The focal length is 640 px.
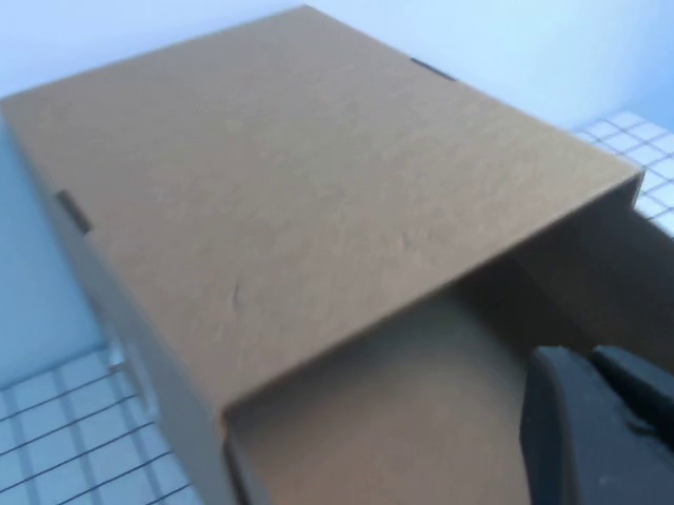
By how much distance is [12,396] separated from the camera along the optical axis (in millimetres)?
642

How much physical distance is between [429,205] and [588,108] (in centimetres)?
59.9

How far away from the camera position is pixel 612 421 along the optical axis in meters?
0.089

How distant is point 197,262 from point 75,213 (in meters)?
0.090

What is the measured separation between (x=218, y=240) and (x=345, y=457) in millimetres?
188

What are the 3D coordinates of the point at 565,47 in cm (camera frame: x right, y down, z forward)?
(26.8, -25.1, 76.8)

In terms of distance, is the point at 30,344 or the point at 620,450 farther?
the point at 30,344

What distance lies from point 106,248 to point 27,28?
0.752ft

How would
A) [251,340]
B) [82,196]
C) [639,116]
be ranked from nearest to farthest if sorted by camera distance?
[251,340] → [82,196] → [639,116]

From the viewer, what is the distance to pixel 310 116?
0.425 m

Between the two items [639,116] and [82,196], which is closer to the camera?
[82,196]

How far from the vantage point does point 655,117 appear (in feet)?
2.948

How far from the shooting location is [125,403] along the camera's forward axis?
2.041ft

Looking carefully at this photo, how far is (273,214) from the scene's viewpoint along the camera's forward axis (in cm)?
35.3

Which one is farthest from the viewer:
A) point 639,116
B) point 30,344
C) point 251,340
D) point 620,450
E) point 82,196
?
point 639,116

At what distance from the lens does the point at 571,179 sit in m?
0.370

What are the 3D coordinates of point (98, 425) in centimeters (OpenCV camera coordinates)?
(-22.6, 15.7, 60.7)

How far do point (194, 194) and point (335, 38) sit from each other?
0.698 feet

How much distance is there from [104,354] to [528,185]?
48.3cm

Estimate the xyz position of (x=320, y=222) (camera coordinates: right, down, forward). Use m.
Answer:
(-0.010, -0.019, 0.347)

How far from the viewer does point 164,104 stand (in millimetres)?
449

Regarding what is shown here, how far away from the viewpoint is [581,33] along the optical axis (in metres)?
0.768

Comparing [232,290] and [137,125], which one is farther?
[137,125]
